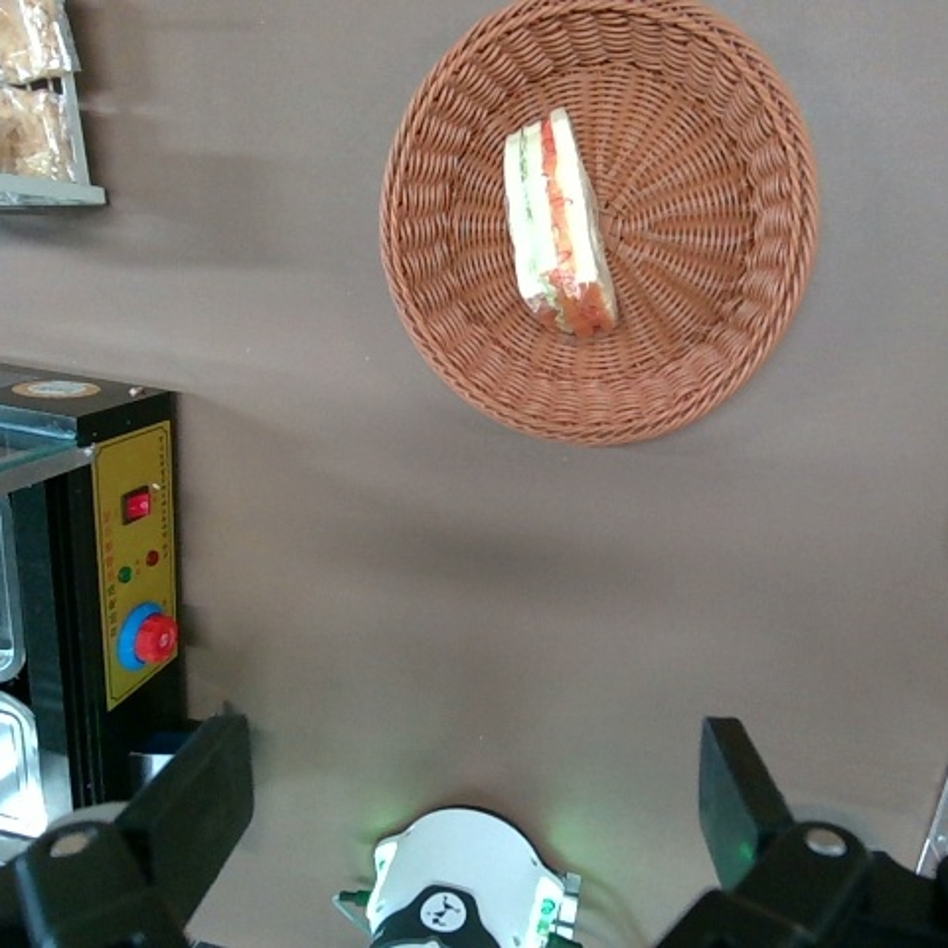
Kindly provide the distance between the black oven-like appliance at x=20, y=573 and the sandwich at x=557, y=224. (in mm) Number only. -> 483
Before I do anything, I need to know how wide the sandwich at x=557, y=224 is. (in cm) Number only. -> 5.6
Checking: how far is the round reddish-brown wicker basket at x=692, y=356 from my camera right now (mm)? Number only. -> 555
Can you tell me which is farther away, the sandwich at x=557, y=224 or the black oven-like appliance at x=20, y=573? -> black oven-like appliance
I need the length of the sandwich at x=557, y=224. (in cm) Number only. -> 14.2
